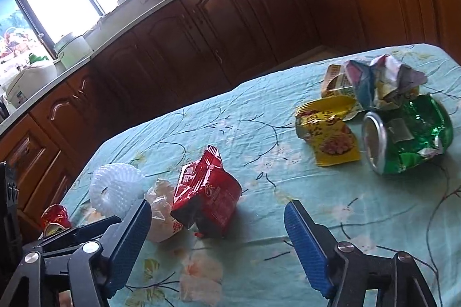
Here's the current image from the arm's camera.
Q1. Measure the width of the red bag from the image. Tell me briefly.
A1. Around 5.5 cm, I'd say.

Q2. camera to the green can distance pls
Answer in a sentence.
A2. The green can sits about 13.4 cm away.

